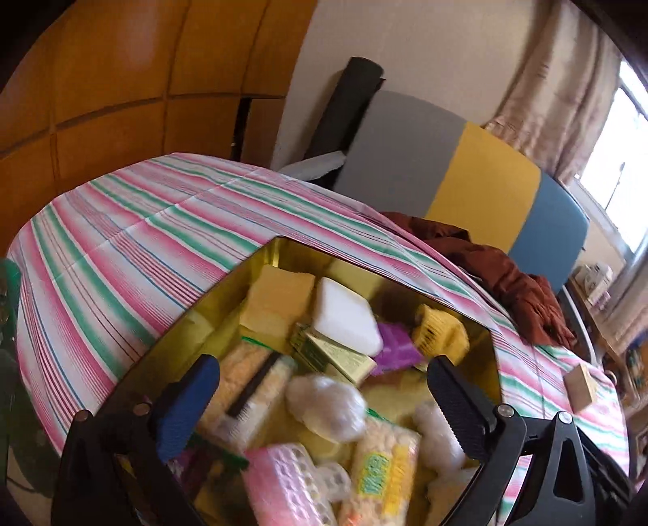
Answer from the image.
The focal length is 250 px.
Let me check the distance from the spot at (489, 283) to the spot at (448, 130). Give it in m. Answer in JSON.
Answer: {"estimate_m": 0.688}
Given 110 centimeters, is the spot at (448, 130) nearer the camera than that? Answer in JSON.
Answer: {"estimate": true}
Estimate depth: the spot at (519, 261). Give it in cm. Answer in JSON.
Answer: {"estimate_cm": 77.6}
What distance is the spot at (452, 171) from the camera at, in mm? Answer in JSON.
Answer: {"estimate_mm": 768}
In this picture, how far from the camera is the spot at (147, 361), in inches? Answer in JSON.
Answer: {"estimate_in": 5.1}
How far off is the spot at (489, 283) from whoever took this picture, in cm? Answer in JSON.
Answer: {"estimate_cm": 39.3}
